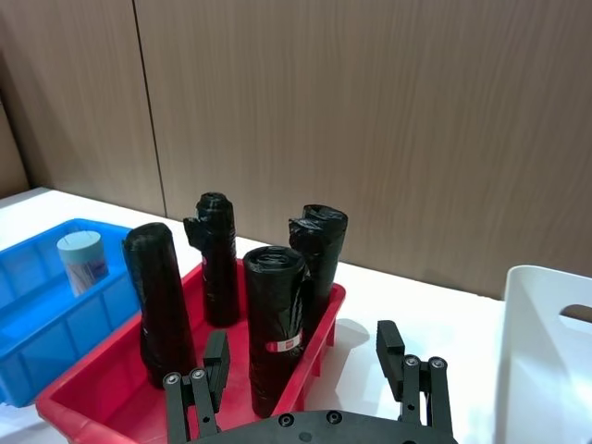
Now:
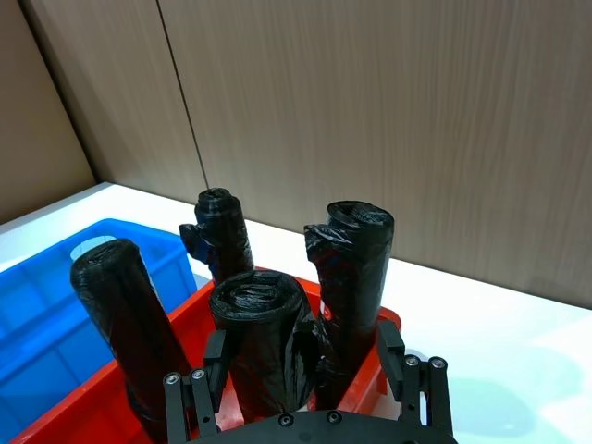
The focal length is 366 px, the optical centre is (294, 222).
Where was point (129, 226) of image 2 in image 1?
[102, 225]
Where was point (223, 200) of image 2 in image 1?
[221, 200]
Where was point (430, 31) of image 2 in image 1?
[364, 95]
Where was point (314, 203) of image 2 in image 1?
[266, 213]
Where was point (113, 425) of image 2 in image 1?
[125, 377]
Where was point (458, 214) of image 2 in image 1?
[377, 223]
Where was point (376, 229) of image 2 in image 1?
[337, 222]
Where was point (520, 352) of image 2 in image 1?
[418, 318]
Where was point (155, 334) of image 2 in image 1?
[176, 296]
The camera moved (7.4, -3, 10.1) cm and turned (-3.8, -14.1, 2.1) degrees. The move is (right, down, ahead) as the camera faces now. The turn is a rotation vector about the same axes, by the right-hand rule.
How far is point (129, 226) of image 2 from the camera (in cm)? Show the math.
Match in image 1: (102, 225)
Lens distortion: small
Without the rotation = (102, 225) rotated by (3.8, 14.1, -2.1) degrees = (205, 206)
Shift in x = 205 - 129 = 76 px
Pixels from centre = 205 - 294 = -89 px
Depth = (focal length * move right - pixels from centre * move ahead) / shift = (366 * 7.4 - (-89) * 10.1) / 76 = (2708.4 - (-898.9)) / 76 = 3607.3 / 76 = 47.5 cm
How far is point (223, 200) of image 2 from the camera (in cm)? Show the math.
Match in image 1: (221, 200)
Lens distortion: small
Without the rotation = (221, 200) rotated by (3.8, 14.1, -2.1) degrees = (311, 177)
Shift in x = 311 - 223 = 88 px
Pixels from centre = 311 - 294 = 17 px
Depth = (focal length * move right - pixels from centre * move ahead) / shift = (366 * 7.4 - 17 * 10.1) / 88 = (2708.4 - 171.7) / 88 = 2536.7 / 88 = 28.8 cm
